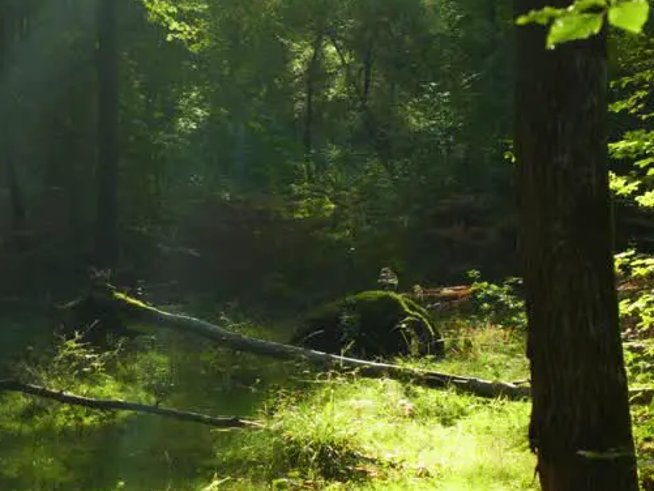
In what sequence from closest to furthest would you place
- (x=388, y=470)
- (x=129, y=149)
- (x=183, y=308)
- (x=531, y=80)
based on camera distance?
(x=531, y=80), (x=388, y=470), (x=183, y=308), (x=129, y=149)

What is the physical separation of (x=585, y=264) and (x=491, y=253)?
1522cm

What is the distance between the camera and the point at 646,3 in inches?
94.0

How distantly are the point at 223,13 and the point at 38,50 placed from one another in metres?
9.65

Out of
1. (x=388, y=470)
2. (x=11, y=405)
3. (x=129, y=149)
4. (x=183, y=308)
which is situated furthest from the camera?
(x=129, y=149)

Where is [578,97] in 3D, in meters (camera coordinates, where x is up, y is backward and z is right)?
(0.63, -4.99, 1.06)

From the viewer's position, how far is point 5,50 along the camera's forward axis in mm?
22168

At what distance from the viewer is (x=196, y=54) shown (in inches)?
1134

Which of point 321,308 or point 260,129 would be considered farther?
point 260,129

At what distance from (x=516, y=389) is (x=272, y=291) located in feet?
32.6

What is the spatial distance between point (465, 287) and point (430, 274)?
1808mm

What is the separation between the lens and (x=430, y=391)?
36.0ft

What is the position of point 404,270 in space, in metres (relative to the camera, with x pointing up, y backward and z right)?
(-0.43, -19.86, 1.29)

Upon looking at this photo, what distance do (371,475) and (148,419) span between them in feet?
11.2

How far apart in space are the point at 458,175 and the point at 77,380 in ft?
41.0

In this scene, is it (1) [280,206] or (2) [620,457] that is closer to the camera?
(2) [620,457]

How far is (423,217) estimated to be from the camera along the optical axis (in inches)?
849

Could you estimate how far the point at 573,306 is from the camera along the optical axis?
5107mm

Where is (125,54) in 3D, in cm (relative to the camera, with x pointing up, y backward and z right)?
(400, -2334, -419)

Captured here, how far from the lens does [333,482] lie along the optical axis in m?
8.67

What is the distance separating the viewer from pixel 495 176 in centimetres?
2215

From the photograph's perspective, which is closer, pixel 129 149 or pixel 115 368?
pixel 115 368

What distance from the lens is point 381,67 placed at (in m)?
36.4
